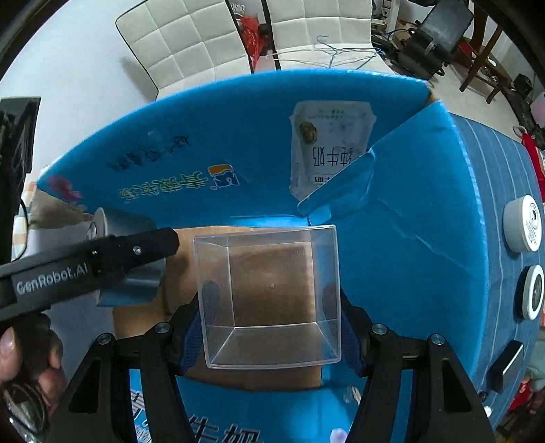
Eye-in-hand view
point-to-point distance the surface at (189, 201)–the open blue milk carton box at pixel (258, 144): 77 mm
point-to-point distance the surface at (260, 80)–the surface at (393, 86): 58 mm
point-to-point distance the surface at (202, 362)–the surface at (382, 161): 216 mm
